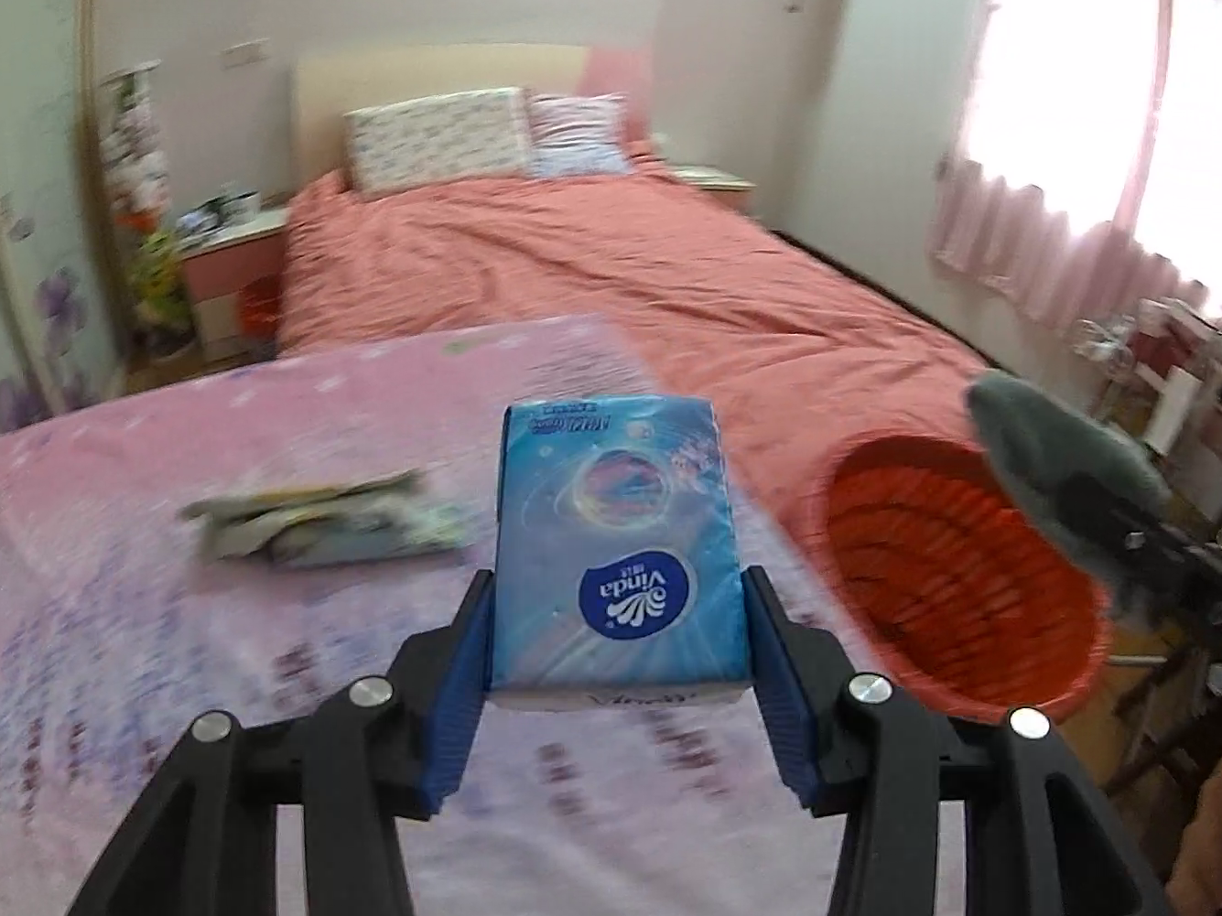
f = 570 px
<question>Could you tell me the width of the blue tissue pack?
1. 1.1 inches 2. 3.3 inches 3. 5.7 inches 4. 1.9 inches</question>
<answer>4. 1.9 inches</answer>
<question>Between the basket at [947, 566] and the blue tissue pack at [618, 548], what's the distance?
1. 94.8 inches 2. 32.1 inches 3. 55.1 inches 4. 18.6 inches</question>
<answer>4. 18.6 inches</answer>
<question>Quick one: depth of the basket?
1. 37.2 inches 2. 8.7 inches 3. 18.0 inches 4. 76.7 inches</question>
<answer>3. 18.0 inches</answer>
